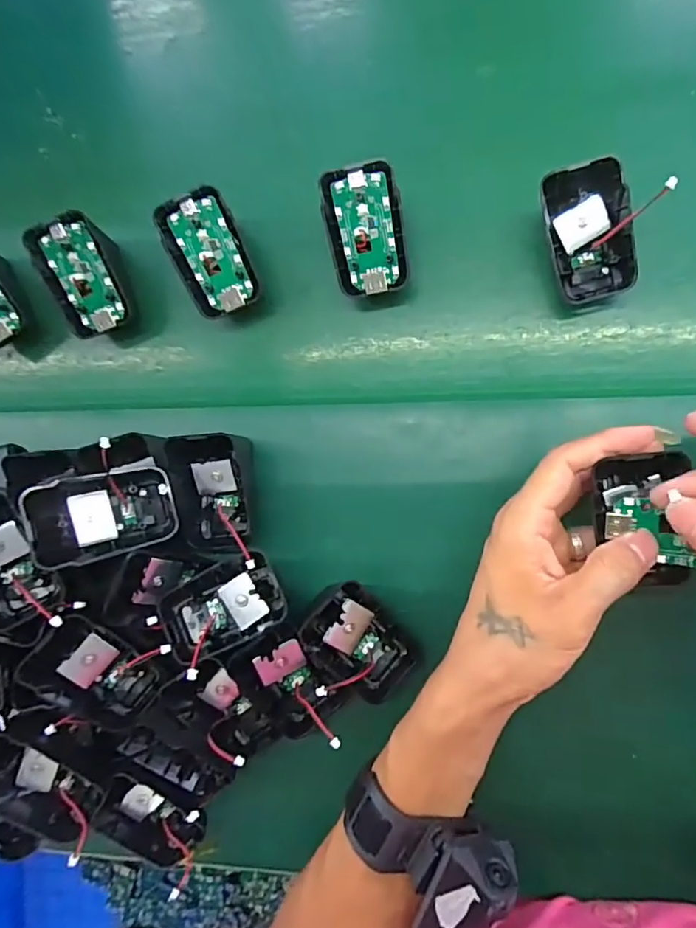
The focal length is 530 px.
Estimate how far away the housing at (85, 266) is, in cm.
33.9
